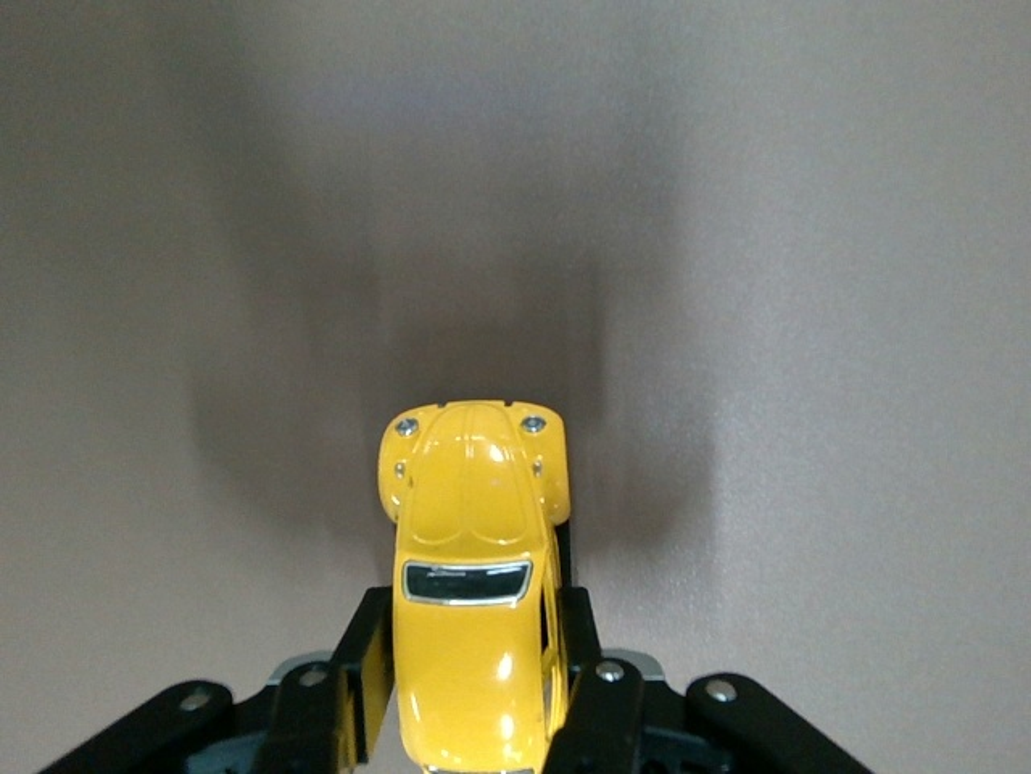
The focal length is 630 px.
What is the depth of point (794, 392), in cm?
15.6
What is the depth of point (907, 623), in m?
0.16
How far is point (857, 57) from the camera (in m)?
0.14
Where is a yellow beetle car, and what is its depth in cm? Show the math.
Position in the image: (474, 479)
Endpoints: (393, 587), (556, 587)
Apparent span = 556 - 393 = 163 px
Physical span ≈ 3.5 cm
Depth = focal length * physical span / apparent span = 630 * 3.5 / 163 = 13.5 cm
